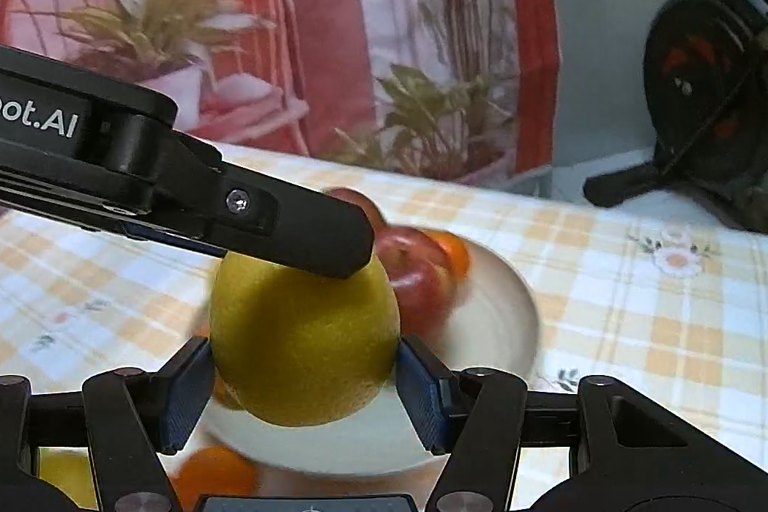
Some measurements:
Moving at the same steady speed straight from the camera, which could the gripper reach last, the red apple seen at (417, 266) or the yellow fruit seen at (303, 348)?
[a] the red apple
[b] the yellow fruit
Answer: [a]
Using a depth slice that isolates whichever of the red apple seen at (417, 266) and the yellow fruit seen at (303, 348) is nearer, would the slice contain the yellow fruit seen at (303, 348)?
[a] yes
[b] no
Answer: [a]
